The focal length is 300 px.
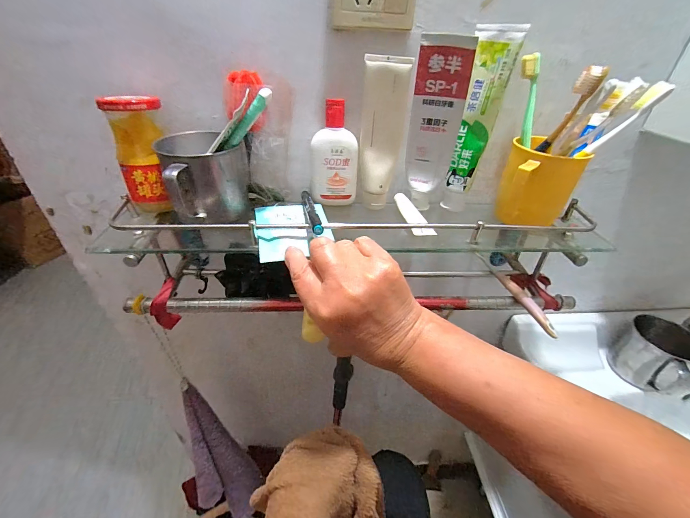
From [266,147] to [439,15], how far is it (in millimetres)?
249

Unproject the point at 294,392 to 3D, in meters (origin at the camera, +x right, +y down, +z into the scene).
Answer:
(-0.121, 0.317, 0.714)

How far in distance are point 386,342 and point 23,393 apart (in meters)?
1.897

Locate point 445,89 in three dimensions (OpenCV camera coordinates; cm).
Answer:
(11.1, -18.8, 33.4)

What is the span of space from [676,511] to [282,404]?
67.1 cm

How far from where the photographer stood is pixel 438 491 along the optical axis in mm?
960

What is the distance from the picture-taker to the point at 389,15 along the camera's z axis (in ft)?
1.030

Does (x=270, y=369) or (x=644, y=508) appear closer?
(x=644, y=508)

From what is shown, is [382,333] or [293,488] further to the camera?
[293,488]

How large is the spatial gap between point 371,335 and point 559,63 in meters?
0.401

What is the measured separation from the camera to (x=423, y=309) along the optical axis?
278mm

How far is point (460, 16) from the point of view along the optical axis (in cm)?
33.7

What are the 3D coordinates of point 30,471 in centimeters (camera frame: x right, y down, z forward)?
(-108.6, 73.3, 104.0)

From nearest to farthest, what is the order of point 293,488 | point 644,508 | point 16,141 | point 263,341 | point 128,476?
point 644,508, point 293,488, point 16,141, point 263,341, point 128,476

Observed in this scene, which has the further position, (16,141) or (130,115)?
(16,141)

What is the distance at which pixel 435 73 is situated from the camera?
0.328m

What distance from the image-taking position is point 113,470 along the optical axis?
103.5 centimetres

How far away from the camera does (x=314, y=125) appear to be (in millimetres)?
393

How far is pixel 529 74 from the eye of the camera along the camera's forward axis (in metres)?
0.346

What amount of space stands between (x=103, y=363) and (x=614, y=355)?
1862 mm

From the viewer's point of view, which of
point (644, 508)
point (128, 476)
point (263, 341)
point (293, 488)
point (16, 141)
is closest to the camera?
point (644, 508)

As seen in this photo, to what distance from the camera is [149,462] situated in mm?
1049

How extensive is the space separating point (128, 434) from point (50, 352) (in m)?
0.771
